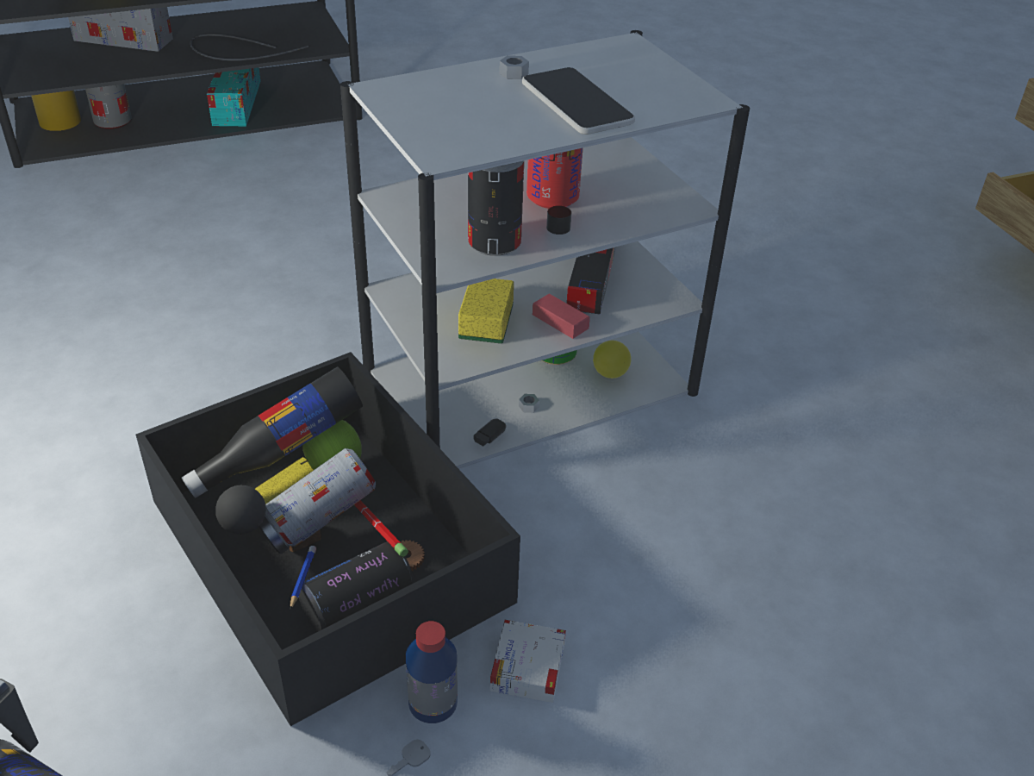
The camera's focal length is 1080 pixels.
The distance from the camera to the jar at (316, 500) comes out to one hundred twenty-eight centimetres.
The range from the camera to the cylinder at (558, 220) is one hundred thirty-five centimetres.
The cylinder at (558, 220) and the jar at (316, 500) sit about forty-five centimetres from each other.
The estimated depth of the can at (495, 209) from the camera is one hundred twenty-seven centimetres.
